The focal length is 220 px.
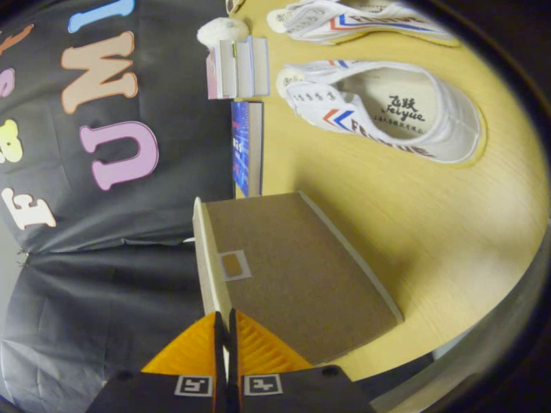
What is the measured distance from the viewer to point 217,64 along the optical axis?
14.49 inches

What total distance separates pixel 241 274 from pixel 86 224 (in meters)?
1.052

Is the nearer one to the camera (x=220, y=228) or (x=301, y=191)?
(x=220, y=228)

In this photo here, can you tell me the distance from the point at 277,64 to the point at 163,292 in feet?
3.065

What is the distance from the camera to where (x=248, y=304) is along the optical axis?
17.0cm

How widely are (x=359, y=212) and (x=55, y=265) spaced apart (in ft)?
4.349

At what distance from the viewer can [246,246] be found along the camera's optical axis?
0.757 feet

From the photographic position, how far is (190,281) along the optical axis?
2.684 feet

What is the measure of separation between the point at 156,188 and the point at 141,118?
1.144 feet

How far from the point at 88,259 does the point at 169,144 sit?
0.757 m

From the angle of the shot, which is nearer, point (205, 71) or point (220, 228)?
point (220, 228)

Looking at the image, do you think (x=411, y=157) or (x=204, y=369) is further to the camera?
(x=411, y=157)

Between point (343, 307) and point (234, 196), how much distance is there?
0.865m

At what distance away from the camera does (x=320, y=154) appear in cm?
31.6

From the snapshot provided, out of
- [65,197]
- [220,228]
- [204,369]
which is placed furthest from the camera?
[65,197]

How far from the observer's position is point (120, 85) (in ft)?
1.848

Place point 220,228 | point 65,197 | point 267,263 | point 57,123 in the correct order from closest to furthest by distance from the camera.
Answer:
point 267,263, point 220,228, point 57,123, point 65,197

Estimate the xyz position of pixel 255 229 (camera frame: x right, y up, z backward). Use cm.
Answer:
(-2.3, -3.1, -25.6)

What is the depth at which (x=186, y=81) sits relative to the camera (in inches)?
25.93

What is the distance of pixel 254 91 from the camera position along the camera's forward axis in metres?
0.411

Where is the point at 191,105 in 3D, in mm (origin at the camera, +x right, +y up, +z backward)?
(-287, 441, -720)

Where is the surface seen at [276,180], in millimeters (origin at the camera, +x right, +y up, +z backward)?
(3, 63, -474)

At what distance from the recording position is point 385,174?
0.211 meters
